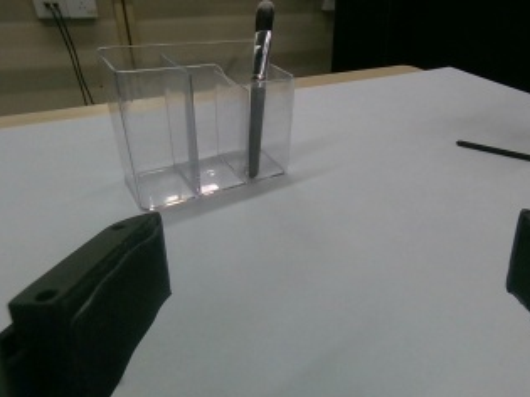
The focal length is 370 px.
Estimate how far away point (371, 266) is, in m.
0.239
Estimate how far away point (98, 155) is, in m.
0.324
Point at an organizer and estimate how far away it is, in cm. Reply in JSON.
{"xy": [179, 86], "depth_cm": 22.9}
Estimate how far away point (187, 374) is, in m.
0.170
